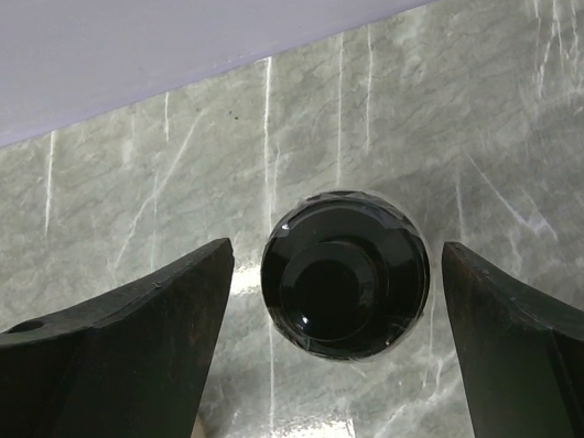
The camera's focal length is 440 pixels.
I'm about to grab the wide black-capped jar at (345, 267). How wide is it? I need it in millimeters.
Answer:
55 millimeters
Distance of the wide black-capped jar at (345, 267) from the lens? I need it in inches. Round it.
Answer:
4 inches
